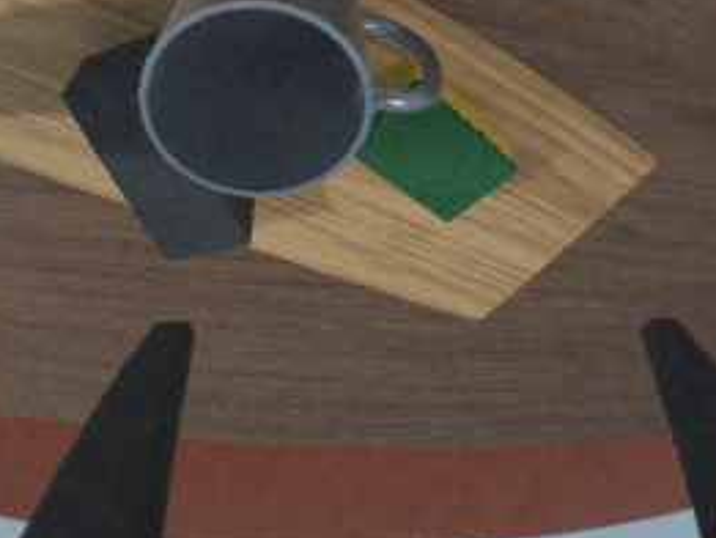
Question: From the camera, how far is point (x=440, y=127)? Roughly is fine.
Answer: Approximately 30 centimeters.

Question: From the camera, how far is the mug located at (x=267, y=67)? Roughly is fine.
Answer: Approximately 28 centimeters.

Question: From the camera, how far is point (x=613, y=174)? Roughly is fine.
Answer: Approximately 37 centimeters.

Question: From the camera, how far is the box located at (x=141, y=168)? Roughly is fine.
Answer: Approximately 30 centimeters.

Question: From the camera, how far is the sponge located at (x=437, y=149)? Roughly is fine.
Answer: Approximately 31 centimeters.

